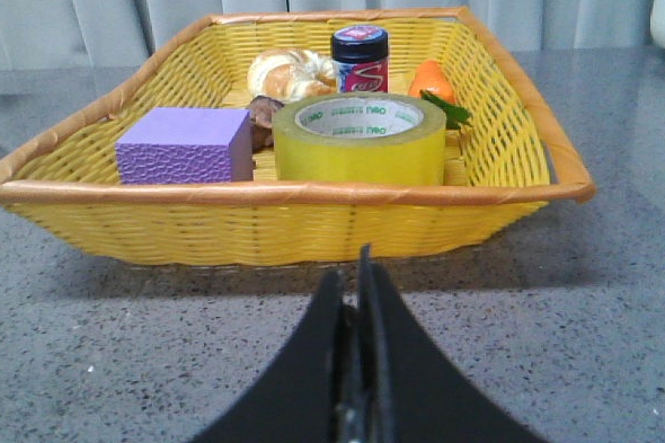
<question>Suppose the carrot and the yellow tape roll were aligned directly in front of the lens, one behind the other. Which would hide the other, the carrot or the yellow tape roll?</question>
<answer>the yellow tape roll</answer>
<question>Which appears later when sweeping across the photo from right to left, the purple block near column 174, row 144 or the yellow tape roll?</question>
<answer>the purple block</answer>
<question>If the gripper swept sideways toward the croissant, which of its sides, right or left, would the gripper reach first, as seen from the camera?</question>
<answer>right</answer>
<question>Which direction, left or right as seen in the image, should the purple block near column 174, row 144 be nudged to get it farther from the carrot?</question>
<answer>left</answer>
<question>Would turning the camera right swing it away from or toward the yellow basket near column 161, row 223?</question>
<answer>away from</answer>
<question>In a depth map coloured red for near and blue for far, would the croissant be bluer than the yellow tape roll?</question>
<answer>yes</answer>
